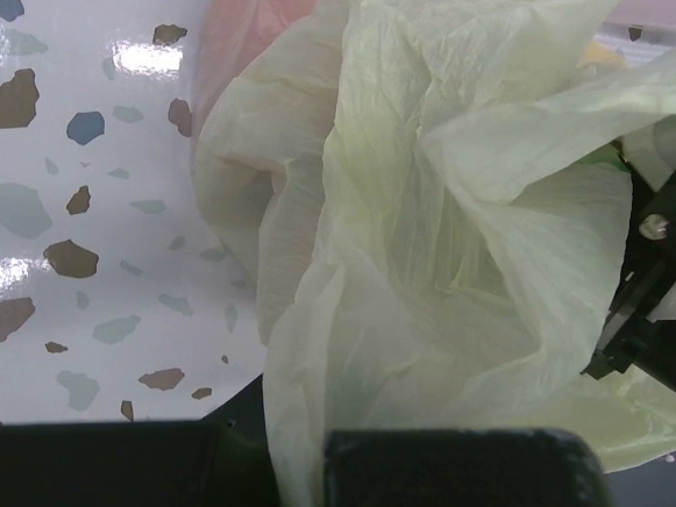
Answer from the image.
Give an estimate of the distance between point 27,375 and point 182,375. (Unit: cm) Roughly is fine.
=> 7
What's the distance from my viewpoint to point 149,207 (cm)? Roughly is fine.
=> 21
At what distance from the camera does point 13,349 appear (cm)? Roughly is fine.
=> 20
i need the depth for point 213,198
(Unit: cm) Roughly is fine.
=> 21
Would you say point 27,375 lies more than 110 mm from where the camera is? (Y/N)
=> Y
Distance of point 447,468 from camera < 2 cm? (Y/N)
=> N
